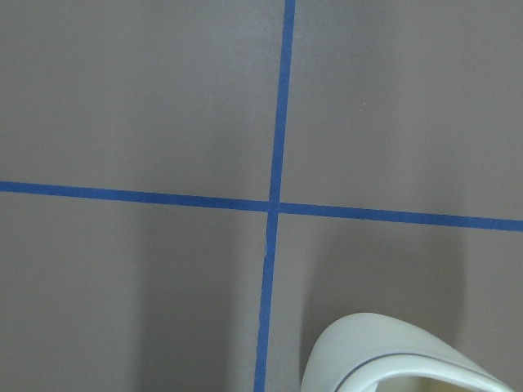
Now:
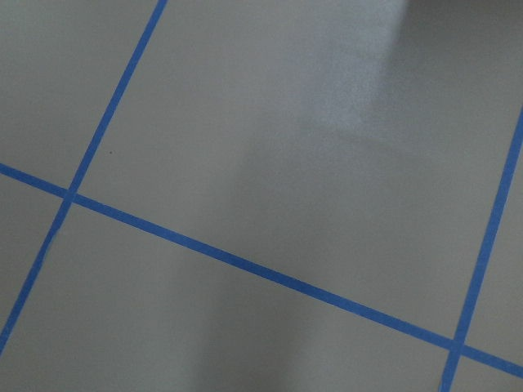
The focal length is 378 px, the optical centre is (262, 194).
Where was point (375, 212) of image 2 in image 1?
[171, 105]
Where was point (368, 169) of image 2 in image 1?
[154, 65]
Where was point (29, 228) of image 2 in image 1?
out of view
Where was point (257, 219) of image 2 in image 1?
[62, 145]
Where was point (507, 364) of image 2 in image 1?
[321, 208]
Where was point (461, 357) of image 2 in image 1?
[279, 214]
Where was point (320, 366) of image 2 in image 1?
[155, 261]
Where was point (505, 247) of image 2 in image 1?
[298, 103]
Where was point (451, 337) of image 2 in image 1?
[266, 200]
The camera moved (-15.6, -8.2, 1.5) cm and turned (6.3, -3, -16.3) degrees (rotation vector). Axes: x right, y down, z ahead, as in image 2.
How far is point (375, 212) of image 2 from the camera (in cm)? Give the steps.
Same point in image 1: (171, 105)
Lens distortion: small
With the camera's turn undone = (171, 105) rotated by (-6.3, 3, 16.3) degrees = (215, 130)
Disparity in x = 215 - 375 = -160 px
Pixels from centre = 215 - 262 = -47 px
Depth = (focal length * move right - pixels from centre * move ahead) / disparity = (378 * (-15.6) - (-47) * 1.5) / (-160) = (-5896.8 - (-70.5)) / (-160) = -5826.3 / (-160) = 36.4 cm
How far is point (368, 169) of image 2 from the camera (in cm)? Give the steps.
Same point in image 1: (154, 65)
Lens distortion: small
With the camera's turn undone = (154, 65) rotated by (-6.3, 3, 16.3) degrees = (211, 90)
Disparity in x = 211 - 368 = -157 px
Pixels from centre = 211 - 262 = -51 px
Depth = (focal length * move right - pixels from centre * move ahead) / disparity = (378 * (-15.6) - (-51) * 1.5) / (-157) = (-5896.8 - (-76.5)) / (-157) = -5820.3 / (-157) = 37.1 cm
